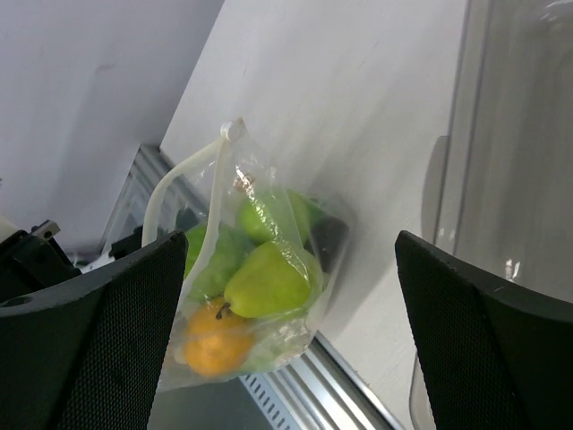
depth order point (502, 417) vs point (63, 273) - farther: Point (63, 273).
point (70, 29) minus point (521, 109) depth: 21.6 cm.
point (481, 213) camera range: 34.3 cm.
point (467, 304) observed depth: 8.2 cm.
